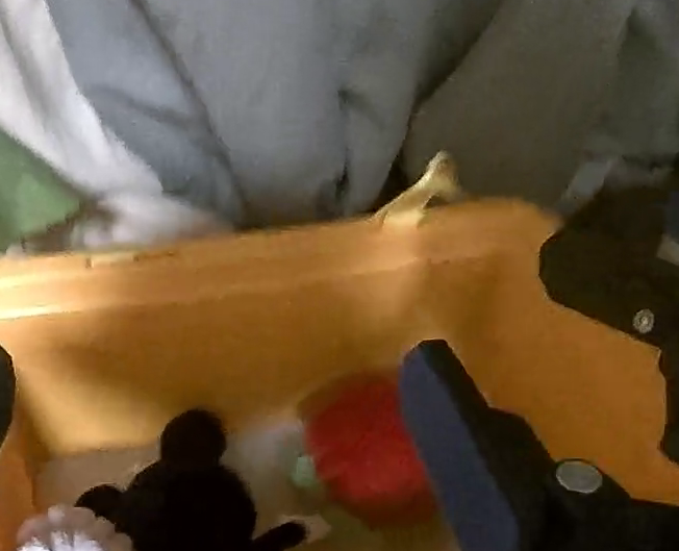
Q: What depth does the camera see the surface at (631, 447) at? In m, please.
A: 0.257m
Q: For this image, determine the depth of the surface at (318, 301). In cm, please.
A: 30.0cm
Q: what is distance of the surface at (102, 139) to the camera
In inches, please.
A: 14.6in
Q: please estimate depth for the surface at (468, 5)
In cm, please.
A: 30.5cm
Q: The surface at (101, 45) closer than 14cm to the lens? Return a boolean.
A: false
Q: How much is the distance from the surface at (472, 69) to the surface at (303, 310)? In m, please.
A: 0.148m
